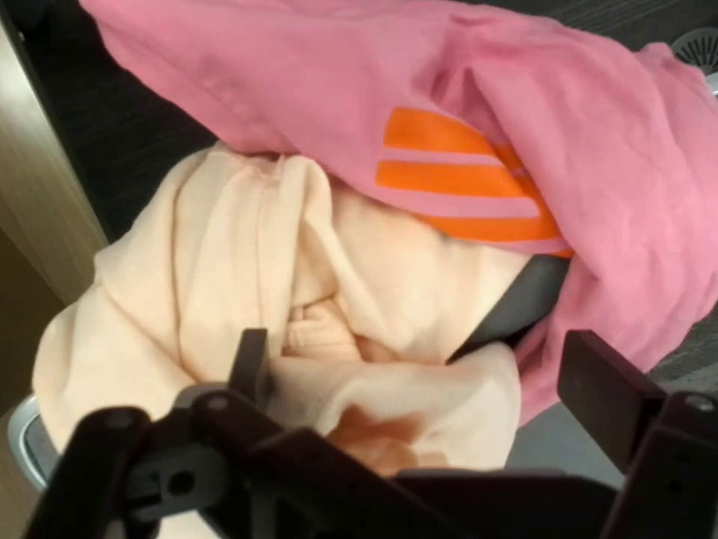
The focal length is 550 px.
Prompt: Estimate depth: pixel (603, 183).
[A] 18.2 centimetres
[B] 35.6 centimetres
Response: A

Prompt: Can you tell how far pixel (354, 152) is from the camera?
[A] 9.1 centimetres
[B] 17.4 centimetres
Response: B

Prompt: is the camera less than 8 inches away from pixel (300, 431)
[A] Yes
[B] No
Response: A

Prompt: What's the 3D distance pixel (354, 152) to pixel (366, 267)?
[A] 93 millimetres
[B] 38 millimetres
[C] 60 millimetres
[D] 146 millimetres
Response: B

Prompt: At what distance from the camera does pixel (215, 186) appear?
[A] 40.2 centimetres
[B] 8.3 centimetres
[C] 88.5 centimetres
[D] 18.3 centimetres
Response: D

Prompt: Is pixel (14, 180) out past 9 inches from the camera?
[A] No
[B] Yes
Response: B

